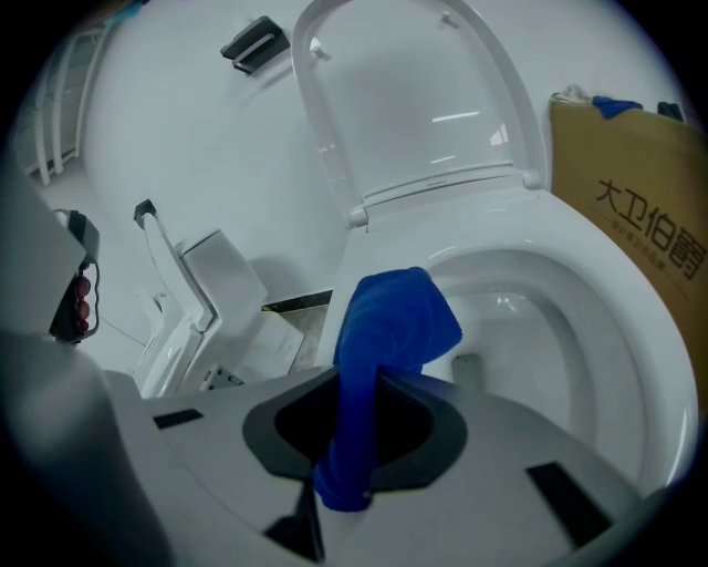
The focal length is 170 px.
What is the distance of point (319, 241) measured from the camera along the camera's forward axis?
655 mm

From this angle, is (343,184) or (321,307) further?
(321,307)

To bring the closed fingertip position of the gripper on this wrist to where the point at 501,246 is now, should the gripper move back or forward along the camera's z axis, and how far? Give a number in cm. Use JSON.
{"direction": "forward", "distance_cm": 6.1}

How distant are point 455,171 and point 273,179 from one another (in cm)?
55.9

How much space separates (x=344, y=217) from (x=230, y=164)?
572mm

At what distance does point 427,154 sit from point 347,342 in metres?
0.334

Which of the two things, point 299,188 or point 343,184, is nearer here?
point 343,184

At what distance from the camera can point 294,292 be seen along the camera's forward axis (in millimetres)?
889

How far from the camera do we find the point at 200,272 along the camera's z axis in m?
0.393

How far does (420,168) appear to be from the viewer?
26.1 cm

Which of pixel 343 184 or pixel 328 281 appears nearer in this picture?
pixel 343 184

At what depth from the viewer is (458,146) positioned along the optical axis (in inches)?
8.65

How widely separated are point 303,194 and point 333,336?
54.9cm

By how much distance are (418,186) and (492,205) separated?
0.414ft

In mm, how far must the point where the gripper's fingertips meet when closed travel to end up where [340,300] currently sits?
85

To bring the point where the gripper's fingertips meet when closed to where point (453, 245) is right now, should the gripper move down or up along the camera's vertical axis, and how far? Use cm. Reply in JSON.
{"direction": "up", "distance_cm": 10.3}

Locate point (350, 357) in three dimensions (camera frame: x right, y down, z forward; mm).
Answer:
(-4, 45, 97)

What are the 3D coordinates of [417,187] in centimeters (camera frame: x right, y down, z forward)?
(10.6, -16.8, 25.8)

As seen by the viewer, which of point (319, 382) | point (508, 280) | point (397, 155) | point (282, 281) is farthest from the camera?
point (282, 281)

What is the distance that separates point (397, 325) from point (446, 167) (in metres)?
0.310

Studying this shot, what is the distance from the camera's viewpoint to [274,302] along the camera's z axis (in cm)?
97.3

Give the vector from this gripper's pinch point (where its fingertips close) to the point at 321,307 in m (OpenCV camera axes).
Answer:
(-0.196, 0.079, 0.831)

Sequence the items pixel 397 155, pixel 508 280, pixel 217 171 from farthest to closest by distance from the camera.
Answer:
1. pixel 217 171
2. pixel 397 155
3. pixel 508 280

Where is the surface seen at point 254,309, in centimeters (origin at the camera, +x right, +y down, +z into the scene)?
(-37.3, 9.2, 55.4)

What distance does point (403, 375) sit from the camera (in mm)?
87

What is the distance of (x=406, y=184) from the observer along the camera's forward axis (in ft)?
0.917

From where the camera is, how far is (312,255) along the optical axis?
27.75 inches
